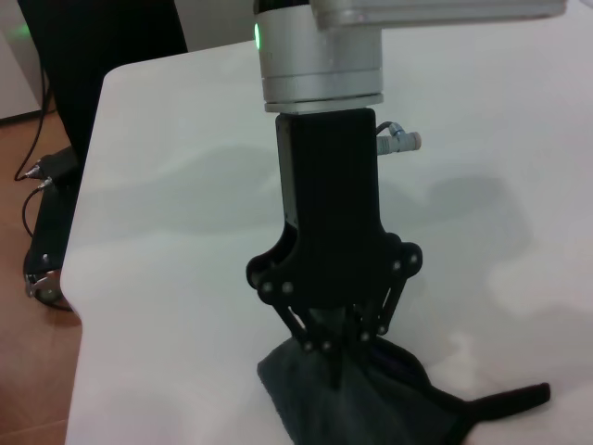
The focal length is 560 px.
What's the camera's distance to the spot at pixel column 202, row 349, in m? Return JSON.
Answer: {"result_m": 0.367}
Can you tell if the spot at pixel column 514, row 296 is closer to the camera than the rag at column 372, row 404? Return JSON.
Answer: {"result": false}
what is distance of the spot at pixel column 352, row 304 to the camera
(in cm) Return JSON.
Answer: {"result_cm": 27.4}
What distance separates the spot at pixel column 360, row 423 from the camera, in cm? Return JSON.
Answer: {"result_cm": 29.4}
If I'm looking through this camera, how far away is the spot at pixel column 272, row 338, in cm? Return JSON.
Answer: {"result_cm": 36.6}
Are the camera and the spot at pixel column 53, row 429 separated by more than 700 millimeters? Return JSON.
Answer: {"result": true}
